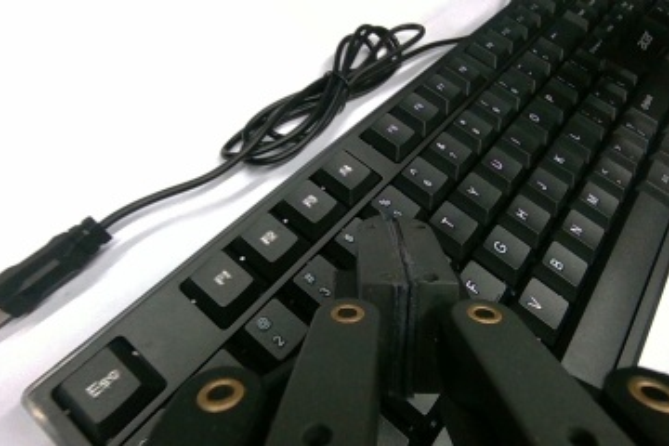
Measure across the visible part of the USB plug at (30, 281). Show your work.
Physical span: about 1.3 cm
Edges: (18, 264), (43, 299)
Span in the image = sqrt((43 - 18)^2 + (299 - 264)^2) = 43 px
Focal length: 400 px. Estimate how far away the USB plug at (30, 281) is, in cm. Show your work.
Distance from the camera = focal length * physical span / span in the image = 400 * 1.3 / 43 = 12.1 cm
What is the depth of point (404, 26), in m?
0.221
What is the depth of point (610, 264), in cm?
14.2
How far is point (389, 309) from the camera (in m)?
0.075
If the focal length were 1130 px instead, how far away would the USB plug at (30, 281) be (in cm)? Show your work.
Distance from the camera = focal length * physical span / span in the image = 1130 * 1.3 / 43 = 34.2 cm
